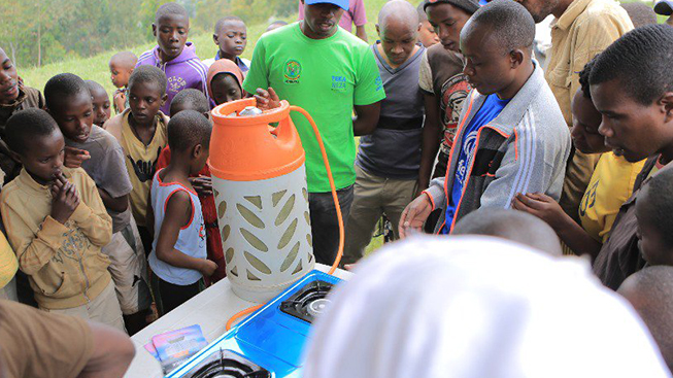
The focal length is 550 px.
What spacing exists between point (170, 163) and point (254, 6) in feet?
71.6

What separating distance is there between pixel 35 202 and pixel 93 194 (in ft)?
0.91

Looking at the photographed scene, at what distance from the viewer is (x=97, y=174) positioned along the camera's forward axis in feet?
9.38

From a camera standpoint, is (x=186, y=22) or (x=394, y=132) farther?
(x=186, y=22)

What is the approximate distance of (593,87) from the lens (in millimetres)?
1774

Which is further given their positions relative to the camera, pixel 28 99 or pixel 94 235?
pixel 28 99

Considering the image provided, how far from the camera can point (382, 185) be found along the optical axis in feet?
12.1

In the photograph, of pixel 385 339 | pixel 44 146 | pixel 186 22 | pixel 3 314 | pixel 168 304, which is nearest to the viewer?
pixel 385 339

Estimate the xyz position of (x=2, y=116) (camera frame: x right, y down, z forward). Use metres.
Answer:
(-1.82, -0.39, 2.93)

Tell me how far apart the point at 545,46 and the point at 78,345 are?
5.26 meters

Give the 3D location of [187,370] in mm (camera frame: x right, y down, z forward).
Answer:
(-424, 515, 1523)

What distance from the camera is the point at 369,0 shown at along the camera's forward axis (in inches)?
633

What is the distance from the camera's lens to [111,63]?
17.0 feet

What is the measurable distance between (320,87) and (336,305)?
2714mm

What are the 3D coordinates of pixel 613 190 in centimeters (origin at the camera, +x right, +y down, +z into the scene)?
(99, 1, 200)

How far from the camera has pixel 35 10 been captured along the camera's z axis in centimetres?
1895

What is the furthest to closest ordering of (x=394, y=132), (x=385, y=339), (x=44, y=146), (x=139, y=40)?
1. (x=139, y=40)
2. (x=394, y=132)
3. (x=44, y=146)
4. (x=385, y=339)

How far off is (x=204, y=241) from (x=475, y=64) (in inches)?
60.4

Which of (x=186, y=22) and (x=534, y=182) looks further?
(x=186, y=22)

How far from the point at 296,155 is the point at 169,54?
9.07 feet

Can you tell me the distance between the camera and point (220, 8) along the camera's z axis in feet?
77.1

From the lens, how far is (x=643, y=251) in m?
1.47

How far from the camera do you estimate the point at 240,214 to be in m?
1.92
